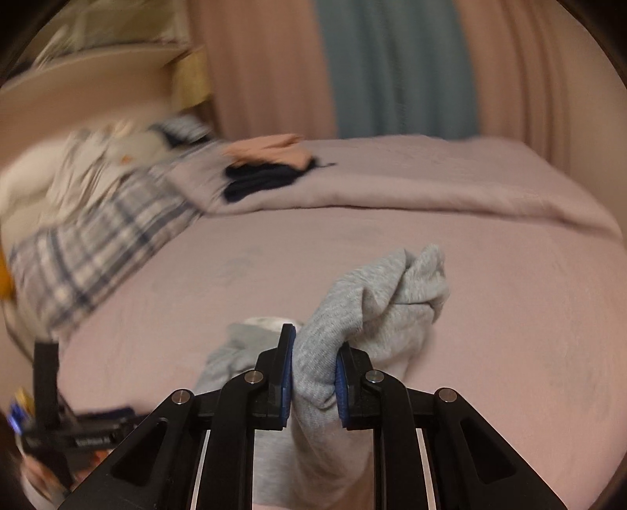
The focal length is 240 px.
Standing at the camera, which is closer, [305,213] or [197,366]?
[197,366]

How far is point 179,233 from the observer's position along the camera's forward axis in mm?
801

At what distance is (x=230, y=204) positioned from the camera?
2.664ft

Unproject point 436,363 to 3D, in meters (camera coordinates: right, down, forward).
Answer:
(0.158, 0.120, 0.265)

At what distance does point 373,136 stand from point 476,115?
25.58 inches

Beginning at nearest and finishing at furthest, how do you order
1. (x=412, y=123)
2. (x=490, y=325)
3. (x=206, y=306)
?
(x=490, y=325) → (x=206, y=306) → (x=412, y=123)

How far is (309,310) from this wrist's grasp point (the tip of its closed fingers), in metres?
0.27

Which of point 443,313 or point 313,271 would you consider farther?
point 313,271

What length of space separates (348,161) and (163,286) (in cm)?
76.3

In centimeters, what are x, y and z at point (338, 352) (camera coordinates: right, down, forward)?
(1.1, 3.4, 9.4)

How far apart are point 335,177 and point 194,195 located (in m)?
0.54

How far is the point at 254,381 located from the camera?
0.08 metres

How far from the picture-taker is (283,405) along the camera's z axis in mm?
71

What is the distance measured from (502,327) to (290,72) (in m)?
1.56

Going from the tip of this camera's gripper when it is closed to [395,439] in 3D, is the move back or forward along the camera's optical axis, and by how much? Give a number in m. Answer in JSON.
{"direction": "back", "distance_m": 0.079}

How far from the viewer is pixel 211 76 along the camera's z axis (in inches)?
43.25

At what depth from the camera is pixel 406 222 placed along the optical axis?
55.9cm

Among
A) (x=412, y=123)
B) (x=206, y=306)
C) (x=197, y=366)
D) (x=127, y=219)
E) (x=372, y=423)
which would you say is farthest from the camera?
(x=412, y=123)

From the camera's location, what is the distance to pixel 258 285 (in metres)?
0.48

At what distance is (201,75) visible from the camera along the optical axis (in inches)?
39.98

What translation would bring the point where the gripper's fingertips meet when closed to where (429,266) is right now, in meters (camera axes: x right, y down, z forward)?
(0.072, -0.039, 0.011)

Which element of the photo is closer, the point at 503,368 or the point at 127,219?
the point at 503,368

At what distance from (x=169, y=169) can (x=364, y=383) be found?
109.4cm

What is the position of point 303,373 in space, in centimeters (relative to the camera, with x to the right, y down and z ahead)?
(-0.4, 4.2, 9.1)

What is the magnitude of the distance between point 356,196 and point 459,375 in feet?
1.75

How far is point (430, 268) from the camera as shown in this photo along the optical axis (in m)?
0.14

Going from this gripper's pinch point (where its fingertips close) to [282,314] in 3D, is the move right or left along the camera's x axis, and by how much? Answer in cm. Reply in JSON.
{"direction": "left", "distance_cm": 5.3}
